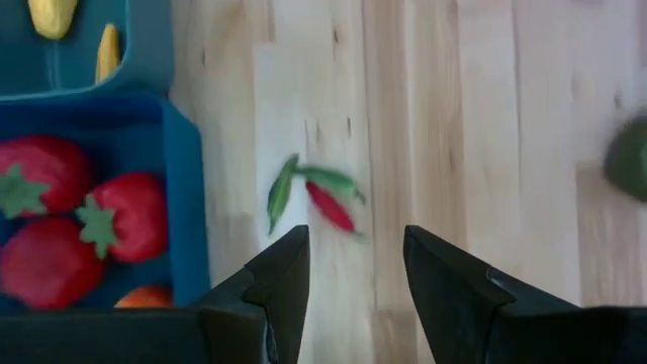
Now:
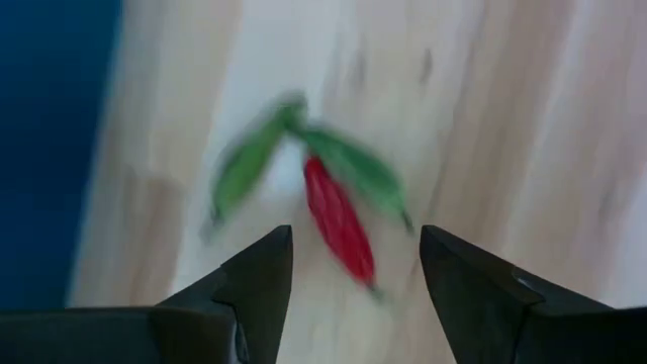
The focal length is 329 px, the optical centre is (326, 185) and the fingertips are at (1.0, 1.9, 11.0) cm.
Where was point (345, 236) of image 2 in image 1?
[335, 212]
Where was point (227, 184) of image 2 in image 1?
[273, 205]
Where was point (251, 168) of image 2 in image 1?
[282, 195]
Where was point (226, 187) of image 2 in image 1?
[273, 207]
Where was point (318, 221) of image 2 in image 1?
[320, 209]
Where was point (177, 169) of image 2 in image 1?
[246, 206]
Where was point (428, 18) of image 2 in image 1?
[342, 102]
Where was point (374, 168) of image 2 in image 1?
[339, 177]
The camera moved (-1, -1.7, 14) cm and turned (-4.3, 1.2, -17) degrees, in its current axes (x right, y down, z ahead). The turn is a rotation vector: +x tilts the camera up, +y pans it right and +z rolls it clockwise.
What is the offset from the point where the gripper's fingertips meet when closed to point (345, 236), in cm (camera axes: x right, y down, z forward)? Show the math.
Same point in image 1: (335, 212)
Lens distortion: small
With the camera's turn undone = (335, 212) rotated by (4.3, -1.2, 17) degrees = (324, 188)
Shift in y = 188 - 236 = -48 px
Pixels from centre = 188 - 185 = 3 px
Depth = (focal length × move down - pixels from centre × move ahead) / shift = (329 × (-1.7) - 3 × 14) / (-48) = (-559.3 - 42) / (-48) = -601.3 / (-48) = 12.5 cm
Right of the camera = (x - centre x) × depth / focal length = (345 - 326) × 12.5 / 329 = 0.7 cm
Down from the camera = (y - centre y) × depth / focal length = (236 - 185) × 12.5 / 329 = 1.9 cm
Offset = (right, down, depth) - fingertips = (0.7, 1.9, 12.5) - (1.0, 1.9, 11.0) = (-0.3, 0.0, 1.5) cm
Between the fingers? maybe
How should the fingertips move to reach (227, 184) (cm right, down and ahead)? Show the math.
Same point in image 1: (273, 205)
Lens distortion: small
With the camera's turn undone = (273, 205) rotated by (4.3, -1.2, 17) degrees = (266, 163)
Shift in x = 266 - 227 = 39 px
Pixels from centre = 266 - 326 = -60 px
Depth = (focal length × move right - pixels from centre × move ahead) / shift = (329 × (-1) - (-60) × 14) / 39 = (-329 - (-840)) / 39 = 511 / 39 = 13.1 cm
Right of the camera = (x - centre x) × depth / focal length = (227 - 326) × 13.1 / 329 = -3.9 cm
Down from the camera = (y - centre y) × depth / focal length = (184 - 185) × 13.1 / 329 = 0.0 cm
Offset = (right, down, depth) - fingertips = (-3.9, 0.0, 13.1) - (1.0, 1.9, 11.0) = (-4.9, -1.9, 2.1) cm
Between the fingers? no
